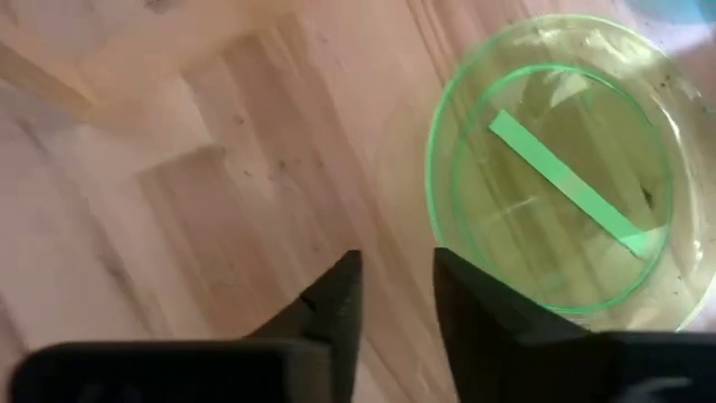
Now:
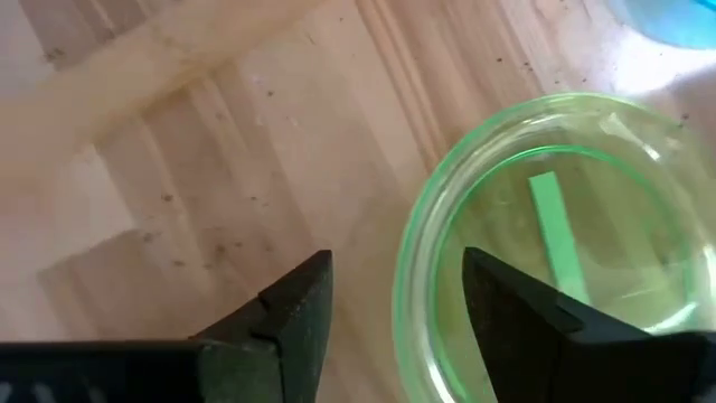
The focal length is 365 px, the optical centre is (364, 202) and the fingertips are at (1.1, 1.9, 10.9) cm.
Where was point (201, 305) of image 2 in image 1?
[266, 208]
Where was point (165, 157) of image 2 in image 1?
[238, 88]
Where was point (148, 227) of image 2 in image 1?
[222, 143]
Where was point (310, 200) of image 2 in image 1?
[351, 116]
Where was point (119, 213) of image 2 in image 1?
[199, 130]
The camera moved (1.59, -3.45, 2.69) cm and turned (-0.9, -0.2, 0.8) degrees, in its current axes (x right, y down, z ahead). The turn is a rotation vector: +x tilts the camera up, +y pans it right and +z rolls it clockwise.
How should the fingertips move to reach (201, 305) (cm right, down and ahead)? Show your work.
Same point in image 1: (266, 208)
Lens distortion: small
Without the rotation = (266, 208) rotated by (0.9, 0.2, -0.8) degrees = (267, 204)
Disparity in y = 204 − 305 = -101 px
Pixels from centre = 204 − 202 = 2 px
Depth = (focal length × move down − pixels from centre × move ahead) / disparity = (365 × (-3.45) − 2 × 2.69) / (-101) = (-1259.25 − 5.38) / (-101) = -1264.63 / (-101) = 12.5 cm
Right of the camera = (x − centre x) × depth / focal length = (201 − 364) × 12.5 / 365 = -5.6 cm
Down from the camera = (y − centre y) × depth / focal length = (305 − 202) × 12.5 / 365 = 3.5 cm
From the fingertips = (right, down, depth) − fingertips = (-5.6, 3.5, 12.5) − (1.1, 1.9, 10.9) = (-6.7, 1.6, 1.6) cm
Is that point where the fingertips would close? no
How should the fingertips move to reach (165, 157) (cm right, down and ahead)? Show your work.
Same point in image 1: (238, 88)
Lens distortion: small
Without the rotation = (238, 88) rotated by (0.9, 0.2, -0.8) degrees = (237, 84)
Disparity in y = 84 − 157 = -73 px
Pixels from centre = 84 − 202 = -118 px
Depth = (focal length × move down − pixels from centre × move ahead) / disparity = (365 × (-3.45) − (-118) × 2.69) / (-73) = (-1259.25 − (-317.42)) / (-73) = -941.83 / (-73) = 12.9 cm
Right of the camera = (x − centre x) × depth / focal length = (165 − 364) × 12.9 / 365 = -7.0 cm
Down from the camera = (y − centre y) × depth / focal length = (157 − 202) × 12.9 / 365 = -1.6 cm
From the fingertips = (right, down, depth) − fingertips = (-7.0, -1.6, 12.9) − (1.1, 1.9, 10.9) = (-8.1, -3.5, 2.0) cm
Is that point where the fingertips would close? no
